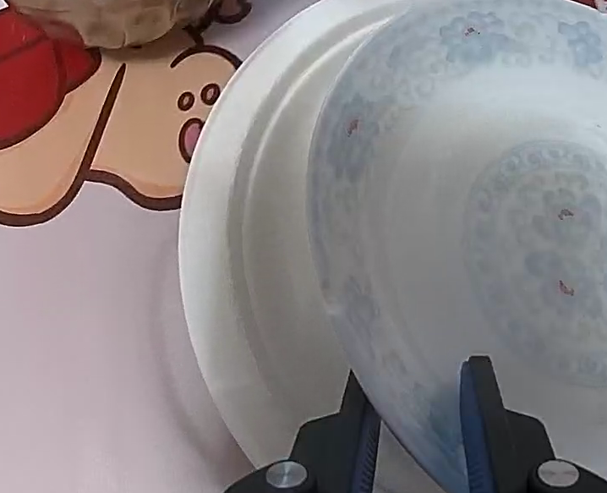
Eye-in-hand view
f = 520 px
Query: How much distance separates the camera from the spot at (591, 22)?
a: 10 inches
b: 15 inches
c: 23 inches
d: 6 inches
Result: d
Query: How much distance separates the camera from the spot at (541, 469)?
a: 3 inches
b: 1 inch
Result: a
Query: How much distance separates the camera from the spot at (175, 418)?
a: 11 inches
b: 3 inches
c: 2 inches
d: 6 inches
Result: d
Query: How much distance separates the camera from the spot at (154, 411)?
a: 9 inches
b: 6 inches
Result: b
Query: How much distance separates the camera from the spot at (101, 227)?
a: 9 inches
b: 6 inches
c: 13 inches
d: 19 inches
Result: b
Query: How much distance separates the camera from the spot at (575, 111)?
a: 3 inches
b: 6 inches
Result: b
